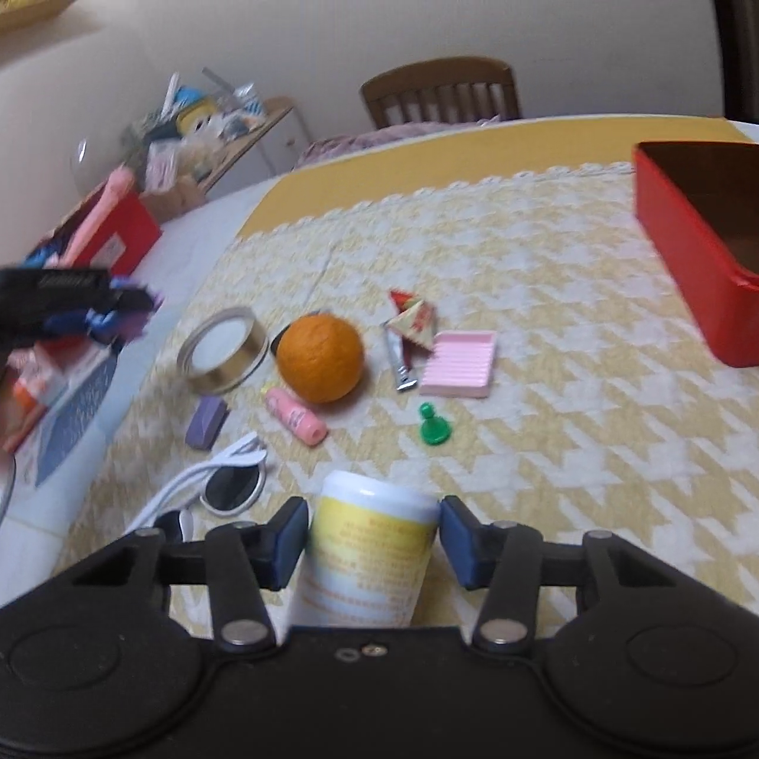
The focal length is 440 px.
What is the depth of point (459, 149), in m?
0.465
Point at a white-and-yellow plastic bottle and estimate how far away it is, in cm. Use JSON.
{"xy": [368, 550], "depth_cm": 11.6}
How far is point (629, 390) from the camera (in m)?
0.210
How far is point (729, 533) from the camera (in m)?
0.146
